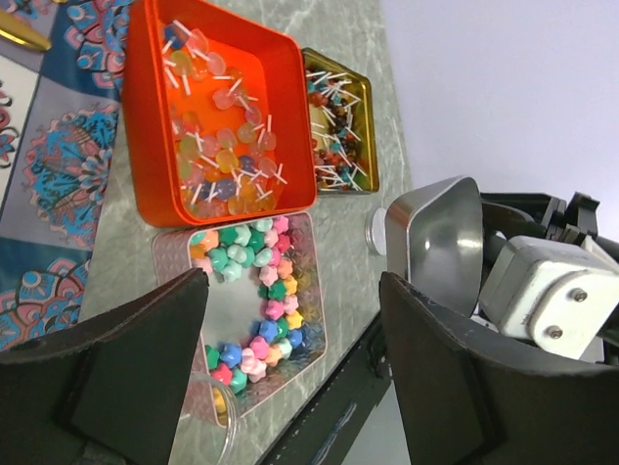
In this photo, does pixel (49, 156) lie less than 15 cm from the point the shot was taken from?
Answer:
Nope.
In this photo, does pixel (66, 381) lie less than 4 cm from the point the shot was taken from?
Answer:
Nope.
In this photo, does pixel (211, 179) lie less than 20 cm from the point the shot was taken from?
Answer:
Nope.
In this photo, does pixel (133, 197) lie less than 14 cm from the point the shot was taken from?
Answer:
Nope.
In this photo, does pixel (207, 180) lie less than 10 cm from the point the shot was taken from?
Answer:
Nope.
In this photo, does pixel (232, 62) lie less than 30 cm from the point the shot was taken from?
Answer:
Nope.
